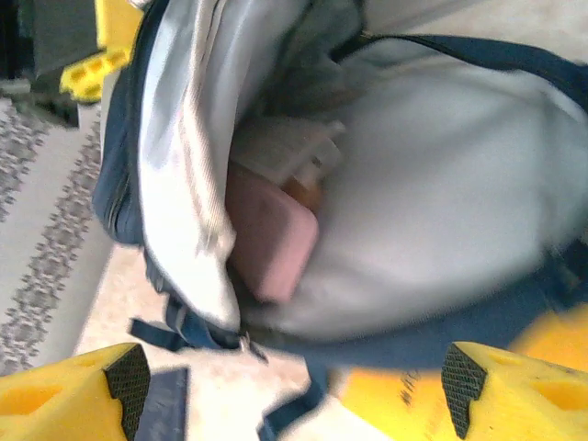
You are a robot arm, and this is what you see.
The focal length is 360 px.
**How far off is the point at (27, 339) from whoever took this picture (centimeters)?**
roughly 63 cm

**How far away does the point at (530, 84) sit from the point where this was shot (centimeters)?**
roughly 27 cm

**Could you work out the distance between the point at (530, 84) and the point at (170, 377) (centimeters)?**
roughly 48 cm

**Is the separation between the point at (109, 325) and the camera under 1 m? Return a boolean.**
true

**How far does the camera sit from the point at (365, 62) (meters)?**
roughly 0.35 m

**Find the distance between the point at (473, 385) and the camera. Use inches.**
roughly 3 in

